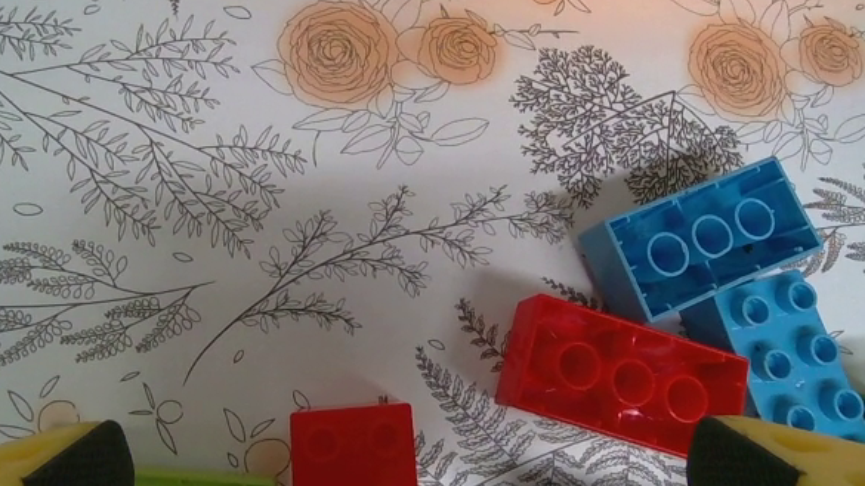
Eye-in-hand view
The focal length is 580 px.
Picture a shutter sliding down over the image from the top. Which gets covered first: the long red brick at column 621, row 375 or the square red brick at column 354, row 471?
the long red brick
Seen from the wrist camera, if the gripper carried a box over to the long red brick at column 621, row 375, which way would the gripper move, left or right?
right
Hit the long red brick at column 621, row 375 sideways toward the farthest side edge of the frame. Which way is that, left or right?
left
